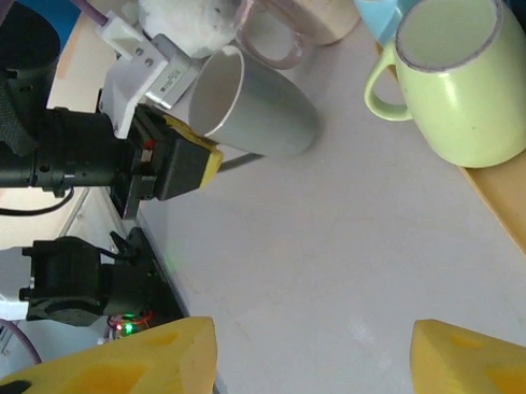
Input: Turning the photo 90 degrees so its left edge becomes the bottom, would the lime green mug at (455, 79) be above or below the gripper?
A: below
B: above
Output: B: above
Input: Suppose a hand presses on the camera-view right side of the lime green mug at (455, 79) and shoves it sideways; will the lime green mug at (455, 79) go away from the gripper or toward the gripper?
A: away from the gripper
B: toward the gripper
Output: B: toward the gripper
